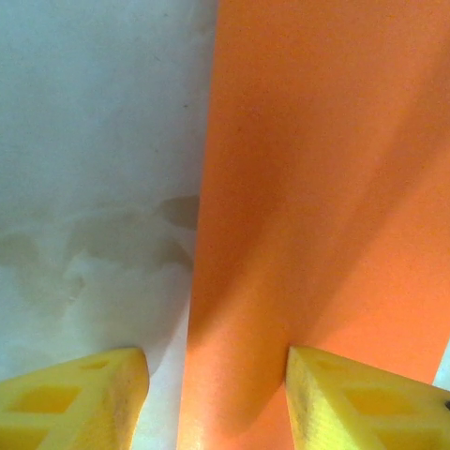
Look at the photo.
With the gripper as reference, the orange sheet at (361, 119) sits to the right.
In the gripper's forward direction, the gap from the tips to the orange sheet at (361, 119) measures 0.6in.
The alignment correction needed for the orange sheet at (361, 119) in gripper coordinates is 1.3in right and 2.3in up.
